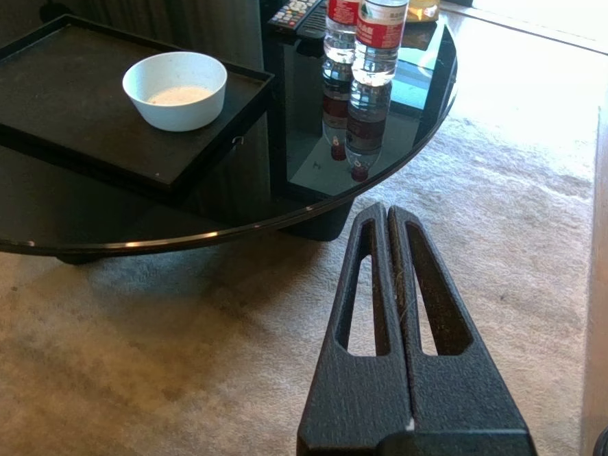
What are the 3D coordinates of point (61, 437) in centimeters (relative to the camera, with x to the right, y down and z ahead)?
(-38.7, 33.7, 74.1)

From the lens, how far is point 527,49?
64.49 inches

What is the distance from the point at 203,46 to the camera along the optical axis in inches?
27.45

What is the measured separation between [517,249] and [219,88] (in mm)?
787

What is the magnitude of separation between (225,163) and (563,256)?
85.5 centimetres

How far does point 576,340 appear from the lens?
0.843 meters

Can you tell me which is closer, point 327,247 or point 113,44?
point 113,44

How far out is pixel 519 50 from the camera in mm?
1635

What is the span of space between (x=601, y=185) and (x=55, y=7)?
4.335ft

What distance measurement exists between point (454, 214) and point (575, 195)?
371 millimetres

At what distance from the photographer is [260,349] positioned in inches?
32.74

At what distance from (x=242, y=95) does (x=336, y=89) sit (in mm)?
134

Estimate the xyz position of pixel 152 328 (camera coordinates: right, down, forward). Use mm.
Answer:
(-284, 191, 861)

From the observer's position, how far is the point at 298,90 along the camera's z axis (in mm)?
626

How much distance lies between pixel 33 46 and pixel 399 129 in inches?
21.08

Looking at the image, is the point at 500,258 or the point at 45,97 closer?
the point at 45,97

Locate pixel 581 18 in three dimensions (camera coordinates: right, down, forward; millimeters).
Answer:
(1140, -866, 1698)

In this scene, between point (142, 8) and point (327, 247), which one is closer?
point (142, 8)

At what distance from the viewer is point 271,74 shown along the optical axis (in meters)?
0.621

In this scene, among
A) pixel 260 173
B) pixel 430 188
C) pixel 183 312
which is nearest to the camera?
pixel 260 173

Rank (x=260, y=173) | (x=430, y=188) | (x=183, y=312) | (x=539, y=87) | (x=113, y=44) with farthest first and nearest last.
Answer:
(x=539, y=87) → (x=430, y=188) → (x=183, y=312) → (x=113, y=44) → (x=260, y=173)

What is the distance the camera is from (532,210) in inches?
42.52

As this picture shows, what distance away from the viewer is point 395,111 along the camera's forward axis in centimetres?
59.7
